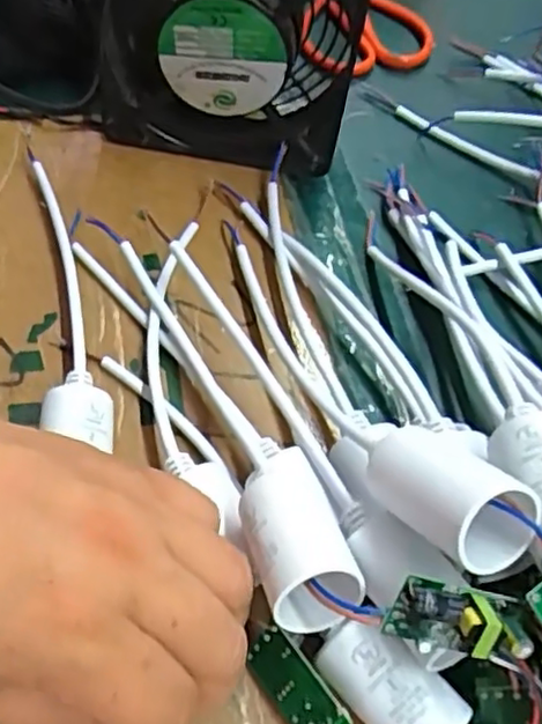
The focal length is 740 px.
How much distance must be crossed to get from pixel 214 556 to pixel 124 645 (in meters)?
0.04

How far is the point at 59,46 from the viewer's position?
1.288 feet

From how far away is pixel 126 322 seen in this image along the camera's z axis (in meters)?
0.33

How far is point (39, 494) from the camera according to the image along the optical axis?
19.6 cm

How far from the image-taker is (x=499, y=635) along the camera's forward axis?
20.4 cm

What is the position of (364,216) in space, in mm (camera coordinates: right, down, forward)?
(46, -75, 389)

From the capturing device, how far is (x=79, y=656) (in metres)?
0.18

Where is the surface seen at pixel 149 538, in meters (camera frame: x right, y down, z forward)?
(-0.035, 0.049, 0.206)

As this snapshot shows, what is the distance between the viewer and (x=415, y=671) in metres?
0.23

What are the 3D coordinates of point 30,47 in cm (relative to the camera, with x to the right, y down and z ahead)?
(-13.3, -17.3, 39.2)

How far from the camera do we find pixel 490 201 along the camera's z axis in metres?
0.41

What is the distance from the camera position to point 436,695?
232 millimetres

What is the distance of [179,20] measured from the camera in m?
0.33

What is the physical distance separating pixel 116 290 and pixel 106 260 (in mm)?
15

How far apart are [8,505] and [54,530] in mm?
14
